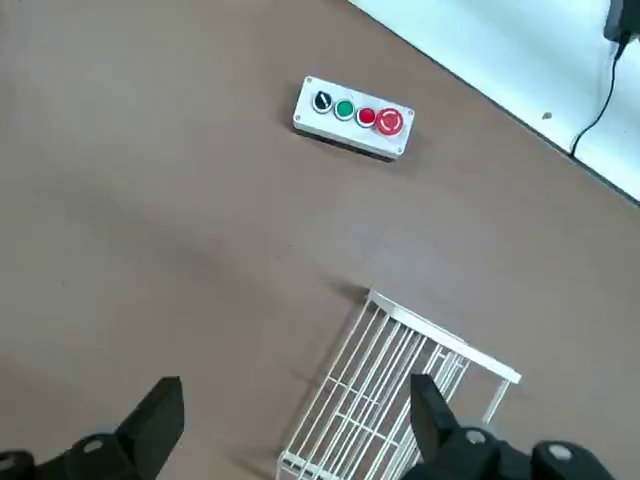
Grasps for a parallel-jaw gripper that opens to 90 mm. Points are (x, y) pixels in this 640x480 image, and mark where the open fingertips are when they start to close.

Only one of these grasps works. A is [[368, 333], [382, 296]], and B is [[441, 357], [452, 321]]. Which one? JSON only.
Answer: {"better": "B", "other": "slips"}

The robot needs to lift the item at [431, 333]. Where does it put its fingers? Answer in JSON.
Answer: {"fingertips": [[442, 352], [455, 328]]}

